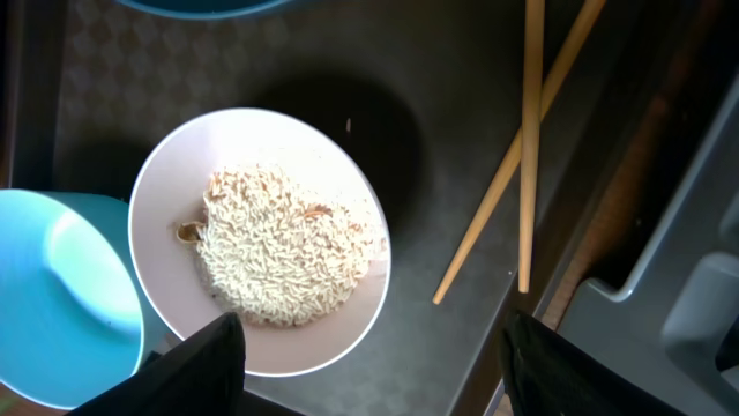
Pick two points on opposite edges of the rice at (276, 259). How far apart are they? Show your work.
Actual span ≈ 7.6 cm
Edge pixels: (253, 321), (305, 185)
Span in the image = √((305 - 253)² + (321 - 185)²) = 146 px
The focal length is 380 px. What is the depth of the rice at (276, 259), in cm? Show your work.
Depth = focal length × actual span / span in the image = 380 × 7.6 / 146 = 19.8 cm
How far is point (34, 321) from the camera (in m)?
0.225
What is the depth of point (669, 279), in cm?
13.4
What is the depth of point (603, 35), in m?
0.160
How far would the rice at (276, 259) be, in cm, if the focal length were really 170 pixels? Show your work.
Depth = focal length × actual span / span in the image = 170 × 7.6 / 146 = 8.8 cm
